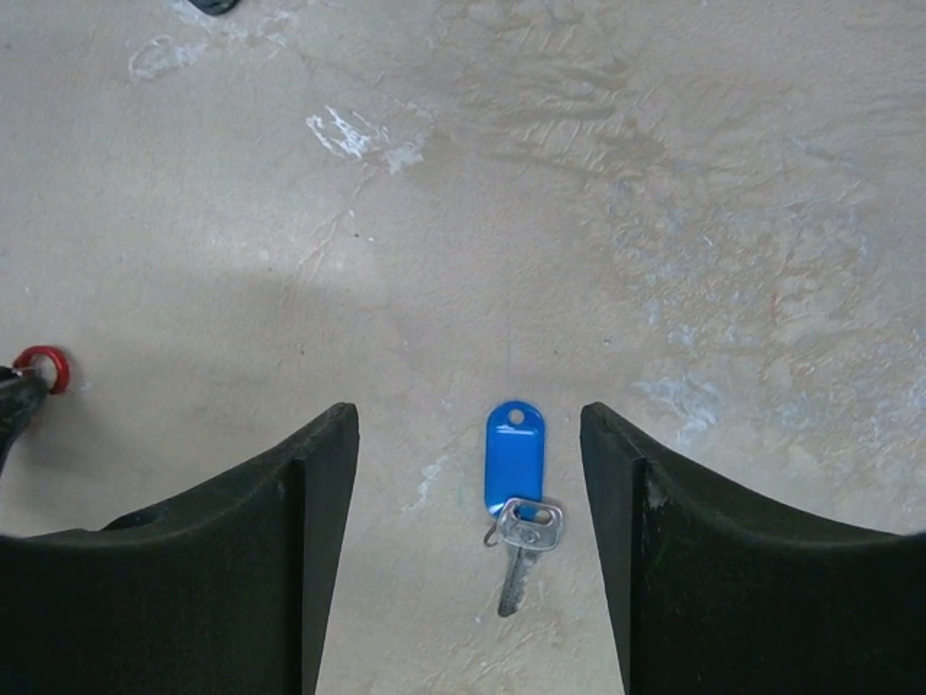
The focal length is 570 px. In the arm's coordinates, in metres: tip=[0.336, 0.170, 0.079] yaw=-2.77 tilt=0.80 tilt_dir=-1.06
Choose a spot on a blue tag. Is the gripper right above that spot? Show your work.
Blue tag: at (515, 433)
Where the gripper would land: (495, 379)
Offset right in the image ≈ 0.007 m
Offset up in the image ≈ -0.020 m
Image right, in the arm's axes = (cos(yaw), sin(yaw)) = (cos(-2.77), sin(-2.77)) = (-0.932, -0.363)
Image up, in the arm's axes = (-sin(yaw), cos(yaw)) = (0.363, -0.932)
Move = offset right · image right + offset up · image up = 0.007 · (-0.932, -0.363) + (-0.020) · (0.363, -0.932) = (-0.014, 0.016) m
Target = tip + move = (0.336, 0.170) + (-0.014, 0.016) = (0.322, 0.186) m
Length of the move = √((-0.014)² + 0.016²) = 0.021 m
Lined up (within 0.02 m)? 0.021 ≥ 0.02, so no
